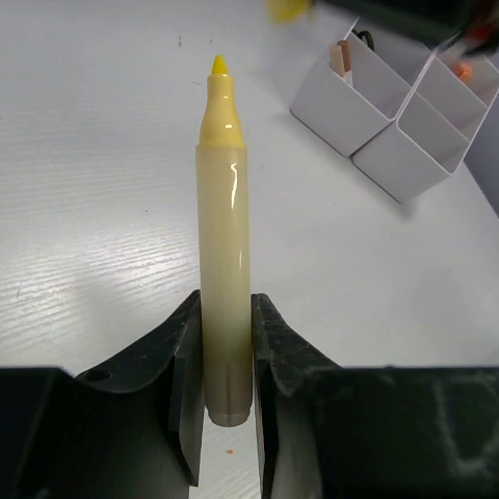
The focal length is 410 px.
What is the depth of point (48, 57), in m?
0.323
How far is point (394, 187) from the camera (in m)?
0.487
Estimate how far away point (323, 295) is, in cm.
37.0
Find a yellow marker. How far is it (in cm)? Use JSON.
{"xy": [220, 155], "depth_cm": 10.5}
